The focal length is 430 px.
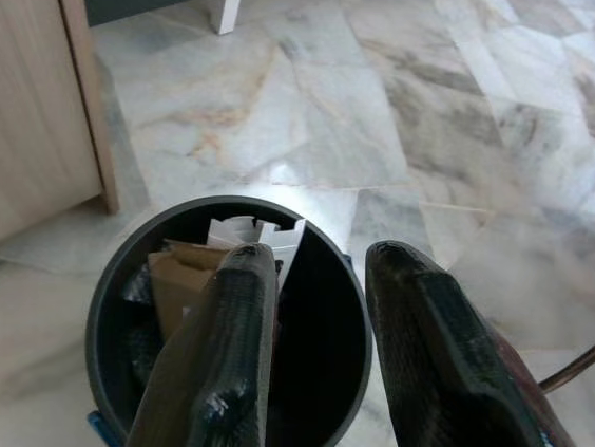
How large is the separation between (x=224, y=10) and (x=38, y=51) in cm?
60.4

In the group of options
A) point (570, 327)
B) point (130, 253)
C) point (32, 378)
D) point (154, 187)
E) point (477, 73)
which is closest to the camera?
point (130, 253)

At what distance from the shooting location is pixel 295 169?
0.874 meters

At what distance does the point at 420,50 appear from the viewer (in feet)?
3.684

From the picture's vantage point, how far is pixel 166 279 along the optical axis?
0.482 metres

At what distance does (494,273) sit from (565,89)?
2.310ft

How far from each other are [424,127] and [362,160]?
0.686ft

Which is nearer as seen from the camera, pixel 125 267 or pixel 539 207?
pixel 125 267

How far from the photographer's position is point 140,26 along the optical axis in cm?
87.5

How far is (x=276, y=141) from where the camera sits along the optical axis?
0.883 meters

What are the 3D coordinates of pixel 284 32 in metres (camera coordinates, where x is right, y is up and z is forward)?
(-0.032, 0.446, 0.997)

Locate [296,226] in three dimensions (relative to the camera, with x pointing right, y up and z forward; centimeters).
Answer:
(-0.1, -0.3, 48.9)

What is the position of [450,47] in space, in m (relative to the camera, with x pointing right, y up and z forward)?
(0.416, 0.479, 1.169)

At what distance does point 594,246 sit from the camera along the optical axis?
3.496ft

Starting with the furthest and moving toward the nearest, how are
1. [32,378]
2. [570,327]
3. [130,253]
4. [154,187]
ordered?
1. [570,327]
2. [154,187]
3. [32,378]
4. [130,253]

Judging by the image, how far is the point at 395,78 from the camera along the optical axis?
105.6cm

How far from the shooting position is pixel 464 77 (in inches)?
44.94

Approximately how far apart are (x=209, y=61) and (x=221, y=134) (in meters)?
0.177

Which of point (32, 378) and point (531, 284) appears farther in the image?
point (531, 284)

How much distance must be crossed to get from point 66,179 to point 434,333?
585mm

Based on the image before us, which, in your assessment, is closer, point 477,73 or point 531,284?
point 531,284

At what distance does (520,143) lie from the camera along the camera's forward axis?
44.05 inches

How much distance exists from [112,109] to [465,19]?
1012mm
